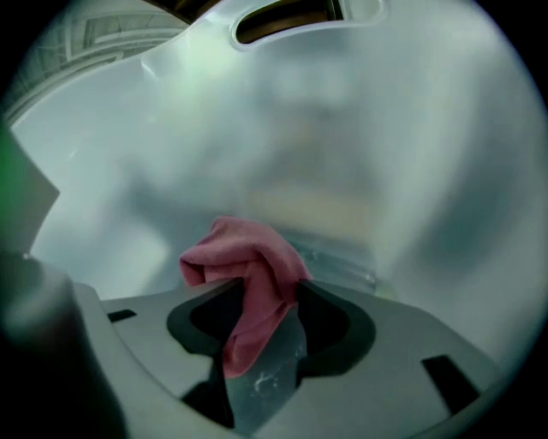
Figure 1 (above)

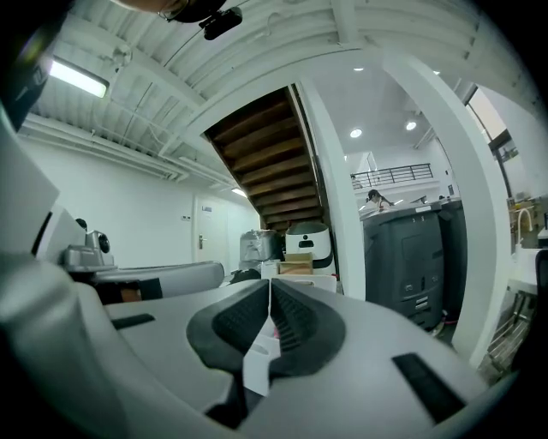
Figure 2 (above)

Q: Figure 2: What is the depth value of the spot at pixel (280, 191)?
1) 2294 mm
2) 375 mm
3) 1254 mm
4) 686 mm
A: 1
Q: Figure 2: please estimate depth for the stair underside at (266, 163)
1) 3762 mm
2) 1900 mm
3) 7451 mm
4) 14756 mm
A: 2
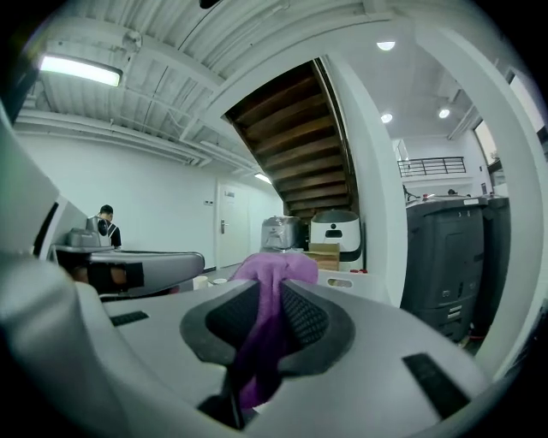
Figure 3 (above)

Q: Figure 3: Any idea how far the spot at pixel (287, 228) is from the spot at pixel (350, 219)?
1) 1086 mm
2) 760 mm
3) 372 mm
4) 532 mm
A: 2
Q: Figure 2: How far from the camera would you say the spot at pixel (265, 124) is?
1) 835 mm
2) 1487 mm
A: 2
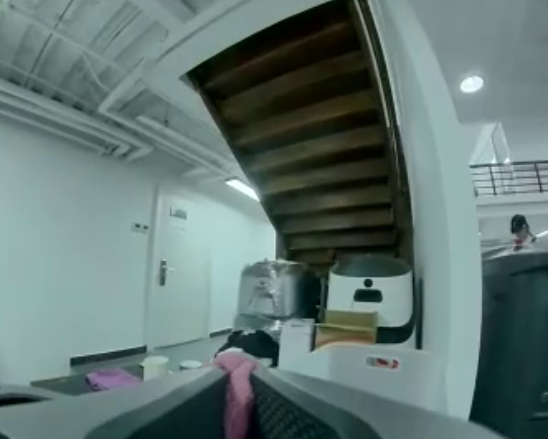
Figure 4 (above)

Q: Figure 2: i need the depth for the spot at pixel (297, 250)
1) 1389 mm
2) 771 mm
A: 1
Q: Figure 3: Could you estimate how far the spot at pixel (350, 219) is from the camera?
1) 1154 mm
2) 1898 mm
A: 1
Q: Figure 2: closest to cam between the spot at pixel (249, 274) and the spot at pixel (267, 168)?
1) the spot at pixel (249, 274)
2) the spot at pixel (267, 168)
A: 1
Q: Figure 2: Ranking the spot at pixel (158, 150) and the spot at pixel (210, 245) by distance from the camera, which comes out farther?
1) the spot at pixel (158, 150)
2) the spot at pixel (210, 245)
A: 2
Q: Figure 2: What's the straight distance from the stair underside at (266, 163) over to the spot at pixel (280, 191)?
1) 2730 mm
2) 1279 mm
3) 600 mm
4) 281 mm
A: 3
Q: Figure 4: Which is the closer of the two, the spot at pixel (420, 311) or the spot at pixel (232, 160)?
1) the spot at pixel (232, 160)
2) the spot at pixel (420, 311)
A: 2
